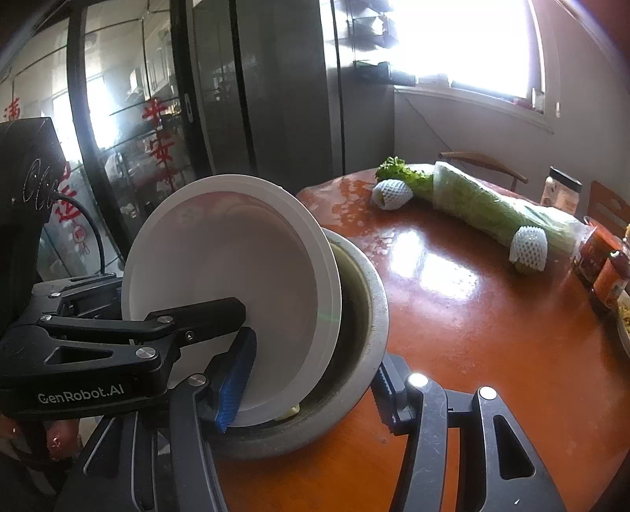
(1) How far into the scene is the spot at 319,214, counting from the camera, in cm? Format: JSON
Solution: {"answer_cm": 40.4}
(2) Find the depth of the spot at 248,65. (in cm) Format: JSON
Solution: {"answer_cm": 77.5}
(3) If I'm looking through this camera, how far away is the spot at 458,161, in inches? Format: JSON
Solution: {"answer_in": 40.1}
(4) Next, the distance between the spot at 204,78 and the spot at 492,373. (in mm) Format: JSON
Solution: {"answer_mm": 1691}
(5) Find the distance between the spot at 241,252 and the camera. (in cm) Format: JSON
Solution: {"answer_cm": 13.0}
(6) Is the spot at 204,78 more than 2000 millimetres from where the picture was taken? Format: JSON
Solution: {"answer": false}
